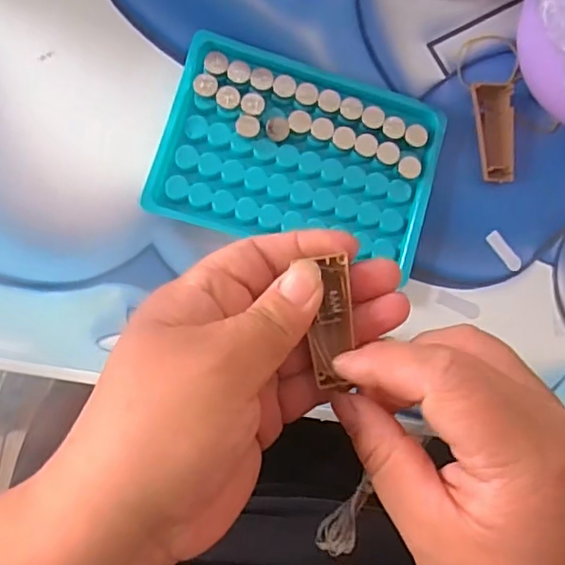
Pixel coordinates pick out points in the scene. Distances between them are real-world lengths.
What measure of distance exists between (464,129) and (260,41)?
112 mm

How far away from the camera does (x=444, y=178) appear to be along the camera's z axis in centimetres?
29.4

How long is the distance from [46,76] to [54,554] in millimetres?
217

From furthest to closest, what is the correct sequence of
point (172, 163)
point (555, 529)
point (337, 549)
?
point (172, 163), point (337, 549), point (555, 529)

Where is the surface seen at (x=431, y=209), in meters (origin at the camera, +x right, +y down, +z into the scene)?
(0.075, -0.037, 0.293)

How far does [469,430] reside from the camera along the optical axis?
176 millimetres

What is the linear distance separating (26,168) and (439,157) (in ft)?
0.660

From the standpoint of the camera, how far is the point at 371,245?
0.286 metres

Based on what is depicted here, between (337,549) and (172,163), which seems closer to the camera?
(337,549)

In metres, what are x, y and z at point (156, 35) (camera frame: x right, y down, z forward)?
(-0.063, -0.123, 0.292)

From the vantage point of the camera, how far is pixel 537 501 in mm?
173

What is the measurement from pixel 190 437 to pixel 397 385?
6.7 centimetres

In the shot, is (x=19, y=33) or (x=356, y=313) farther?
(x=19, y=33)

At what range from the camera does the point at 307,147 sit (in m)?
0.289

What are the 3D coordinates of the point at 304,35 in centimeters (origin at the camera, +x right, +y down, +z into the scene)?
(1.1, -12.6, 29.9)

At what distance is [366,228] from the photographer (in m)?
0.288

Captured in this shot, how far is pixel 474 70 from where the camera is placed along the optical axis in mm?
307

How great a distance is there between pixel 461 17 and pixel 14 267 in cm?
26.0

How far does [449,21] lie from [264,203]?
5.60 inches

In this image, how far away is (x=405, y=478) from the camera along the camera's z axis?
0.658ft

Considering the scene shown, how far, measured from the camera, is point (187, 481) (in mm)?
173

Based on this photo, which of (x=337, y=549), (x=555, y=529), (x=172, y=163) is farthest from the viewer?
(x=172, y=163)

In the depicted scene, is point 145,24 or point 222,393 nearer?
point 222,393
